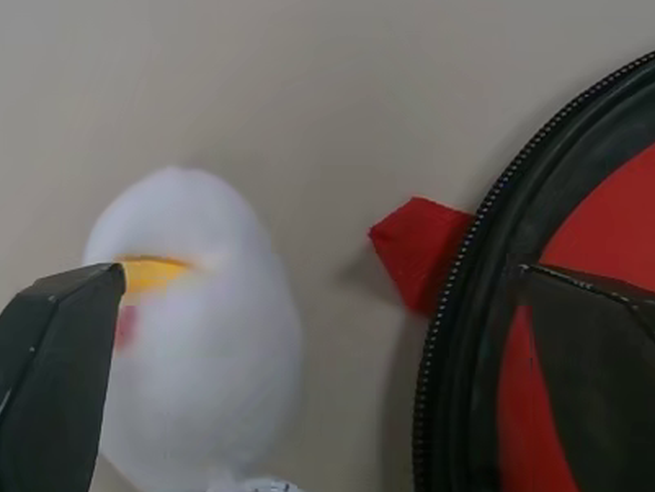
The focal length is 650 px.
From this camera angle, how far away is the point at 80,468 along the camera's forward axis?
0.078 metres

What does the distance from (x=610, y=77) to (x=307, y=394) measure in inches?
4.21

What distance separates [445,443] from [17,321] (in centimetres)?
9.3

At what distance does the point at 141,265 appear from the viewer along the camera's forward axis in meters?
0.181

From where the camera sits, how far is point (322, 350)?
16.3 cm

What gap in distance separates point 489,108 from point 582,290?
0.102m

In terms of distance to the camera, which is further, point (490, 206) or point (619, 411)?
point (490, 206)

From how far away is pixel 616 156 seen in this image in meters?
0.156

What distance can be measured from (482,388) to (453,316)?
17mm

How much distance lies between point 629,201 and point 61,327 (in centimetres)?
12.9

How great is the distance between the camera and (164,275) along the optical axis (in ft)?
0.586

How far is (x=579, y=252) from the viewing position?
15.0 cm

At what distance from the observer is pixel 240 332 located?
16.9cm

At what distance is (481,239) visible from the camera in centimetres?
15.2

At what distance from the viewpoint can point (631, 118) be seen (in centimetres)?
15.6

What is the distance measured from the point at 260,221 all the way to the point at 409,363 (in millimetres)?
59

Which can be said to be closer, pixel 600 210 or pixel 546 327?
pixel 546 327

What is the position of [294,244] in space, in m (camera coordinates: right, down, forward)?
(-0.009, 0.000, 0.178)

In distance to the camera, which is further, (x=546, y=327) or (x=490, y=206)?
(x=490, y=206)

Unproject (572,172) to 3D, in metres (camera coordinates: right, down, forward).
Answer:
(0.057, -0.017, 0.154)

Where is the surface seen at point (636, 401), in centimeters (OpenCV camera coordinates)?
(3.5, 1.8, 7.7)
